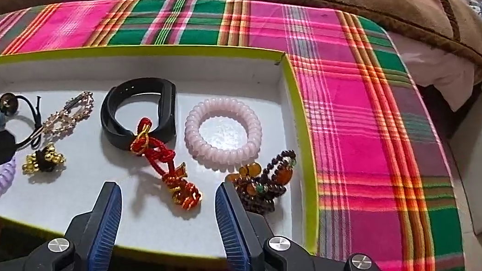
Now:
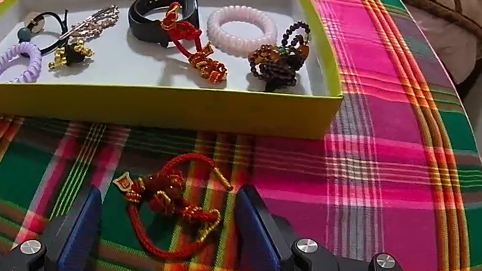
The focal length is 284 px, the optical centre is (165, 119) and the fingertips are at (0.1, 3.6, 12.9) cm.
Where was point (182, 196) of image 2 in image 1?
out of view
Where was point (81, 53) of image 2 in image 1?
[52, 162]
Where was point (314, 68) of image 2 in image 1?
[297, 189]
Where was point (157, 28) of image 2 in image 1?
[128, 147]
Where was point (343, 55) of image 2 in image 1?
[333, 155]
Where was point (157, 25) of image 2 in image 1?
[128, 145]
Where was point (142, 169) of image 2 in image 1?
out of view
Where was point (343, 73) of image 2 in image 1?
[330, 182]
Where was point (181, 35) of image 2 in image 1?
[153, 156]
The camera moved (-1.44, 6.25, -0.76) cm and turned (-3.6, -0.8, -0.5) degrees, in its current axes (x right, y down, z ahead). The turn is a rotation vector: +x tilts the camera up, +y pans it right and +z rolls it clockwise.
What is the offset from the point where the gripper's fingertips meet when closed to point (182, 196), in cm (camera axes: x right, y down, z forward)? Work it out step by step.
Same point in image 1: out of view, so can't triangulate
Depth ~ 12.3 cm
Right of the camera = (x - centre x) * depth / focal length = (182 - 165) * 12.3 / 284 = 0.7 cm
Down from the camera = (y - centre y) * depth / focal length = (196 - 119) * 12.3 / 284 = 3.3 cm
Offset = (right, down, depth) - fingertips = (0.7, 3.3, 12.3) - (0.1, 3.6, 12.9) = (0.6, -0.3, -0.6) cm
Between the fingers? yes
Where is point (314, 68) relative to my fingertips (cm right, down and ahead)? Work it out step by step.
Same point in image 1: (297, 189)
Lens distortion: too large to triangulate
Depth ~ 15.4 cm
Right of the camera ~ 9.1 cm
Down from the camera ~ -3.1 cm
Offset = (right, down, depth) - fingertips = (9.1, -3.1, 15.4) - (0.1, 3.6, 12.9) = (9.0, -6.7, 2.5) cm
Between the fingers? no
